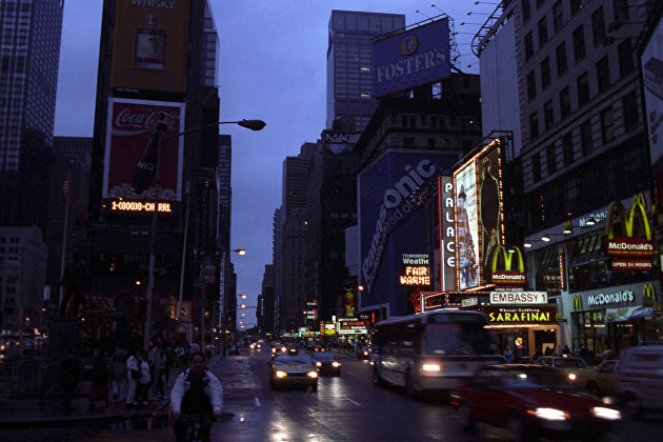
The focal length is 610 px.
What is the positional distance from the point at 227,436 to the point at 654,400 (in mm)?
10366

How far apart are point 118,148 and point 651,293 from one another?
57.8 meters

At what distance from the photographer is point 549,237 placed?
40.6 metres

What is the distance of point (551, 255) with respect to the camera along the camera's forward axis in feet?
138

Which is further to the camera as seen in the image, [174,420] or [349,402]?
[349,402]

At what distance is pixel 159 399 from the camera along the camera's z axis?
21.8 metres

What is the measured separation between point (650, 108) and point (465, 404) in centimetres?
2063

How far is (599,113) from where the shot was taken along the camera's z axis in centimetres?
3569

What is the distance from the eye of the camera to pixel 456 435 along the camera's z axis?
44.0 ft

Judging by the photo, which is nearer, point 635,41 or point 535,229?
point 635,41

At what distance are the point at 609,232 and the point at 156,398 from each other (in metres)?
20.4

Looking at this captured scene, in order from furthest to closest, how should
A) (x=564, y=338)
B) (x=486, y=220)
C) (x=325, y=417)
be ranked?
(x=486, y=220)
(x=564, y=338)
(x=325, y=417)

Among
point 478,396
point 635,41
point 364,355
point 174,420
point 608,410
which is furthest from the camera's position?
point 364,355

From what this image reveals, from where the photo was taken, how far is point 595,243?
118 feet

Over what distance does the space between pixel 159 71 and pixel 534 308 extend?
52.4 m

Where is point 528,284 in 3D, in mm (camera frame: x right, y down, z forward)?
(14536, 4690, 45062)

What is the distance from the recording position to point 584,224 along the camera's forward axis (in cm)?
3634

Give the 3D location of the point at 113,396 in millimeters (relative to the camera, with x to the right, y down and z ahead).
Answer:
(-7603, 6100, 21297)

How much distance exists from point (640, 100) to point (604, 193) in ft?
18.2

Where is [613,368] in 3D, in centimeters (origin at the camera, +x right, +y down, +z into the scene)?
(919, 483, 1997)

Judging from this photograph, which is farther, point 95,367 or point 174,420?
point 95,367

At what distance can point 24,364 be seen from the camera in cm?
2639

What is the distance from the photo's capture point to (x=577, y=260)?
38156 mm
